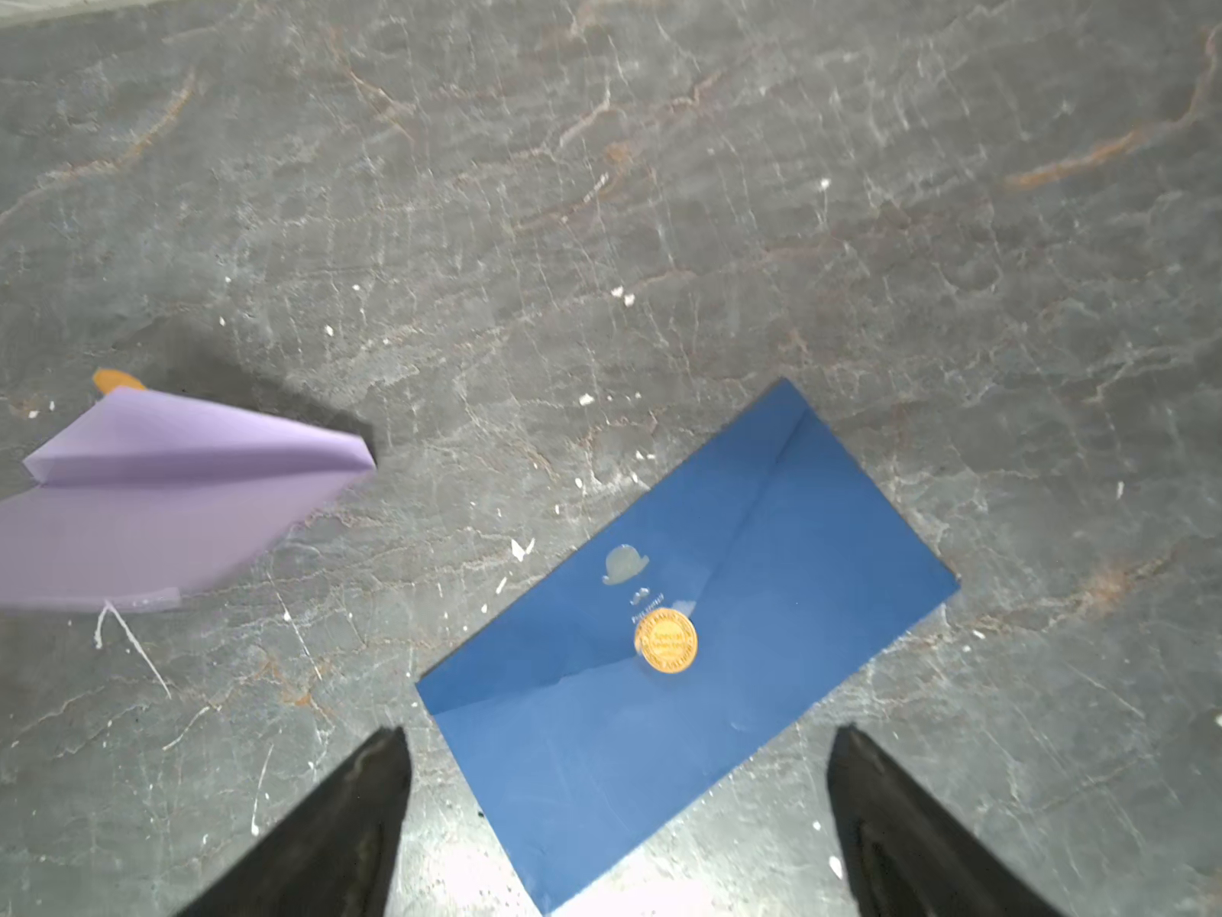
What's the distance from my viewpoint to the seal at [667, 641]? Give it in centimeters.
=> 22.8cm
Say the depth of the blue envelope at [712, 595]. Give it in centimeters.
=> 22.9cm
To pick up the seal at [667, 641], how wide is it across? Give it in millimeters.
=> 28mm
